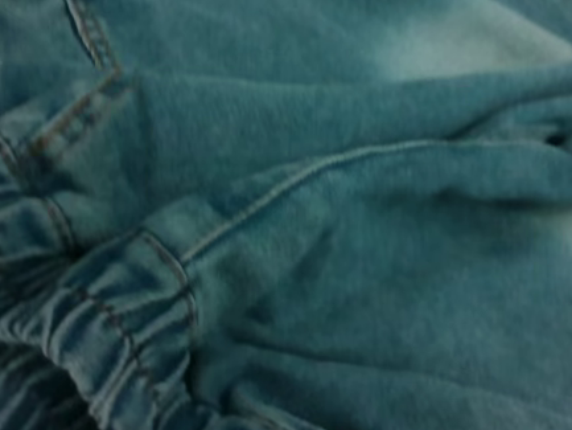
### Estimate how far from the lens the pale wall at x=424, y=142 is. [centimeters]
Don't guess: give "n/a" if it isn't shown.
n/a

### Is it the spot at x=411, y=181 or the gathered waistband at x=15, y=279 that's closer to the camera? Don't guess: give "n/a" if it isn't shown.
The gathered waistband at x=15, y=279.

